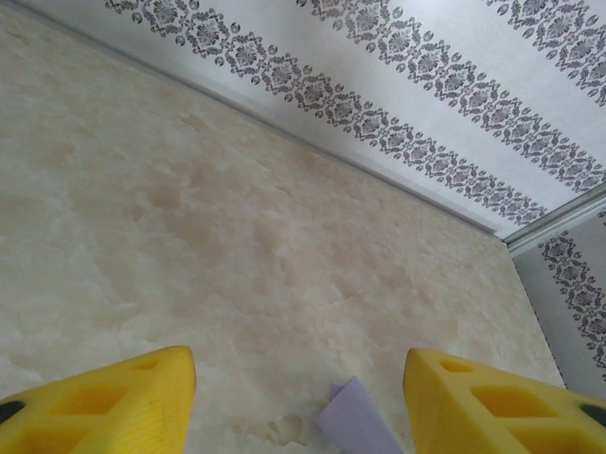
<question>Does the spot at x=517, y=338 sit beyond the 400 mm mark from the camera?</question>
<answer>yes</answer>
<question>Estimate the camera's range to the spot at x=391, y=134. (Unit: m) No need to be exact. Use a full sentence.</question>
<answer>The estimated depth of the spot at x=391, y=134 from the camera is 0.66 m.</answer>
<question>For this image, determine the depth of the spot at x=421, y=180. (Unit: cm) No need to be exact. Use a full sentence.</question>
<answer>Measured from the camera, the spot at x=421, y=180 is 75 cm away.</answer>
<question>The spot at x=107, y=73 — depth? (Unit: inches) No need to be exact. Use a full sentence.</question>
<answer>The distance from the camera to the spot at x=107, y=73 is 19 in.</answer>
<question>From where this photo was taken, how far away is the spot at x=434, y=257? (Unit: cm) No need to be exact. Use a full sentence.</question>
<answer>The estimated depth of the spot at x=434, y=257 from the camera is 66 cm.</answer>
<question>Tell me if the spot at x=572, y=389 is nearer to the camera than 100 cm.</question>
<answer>yes</answer>
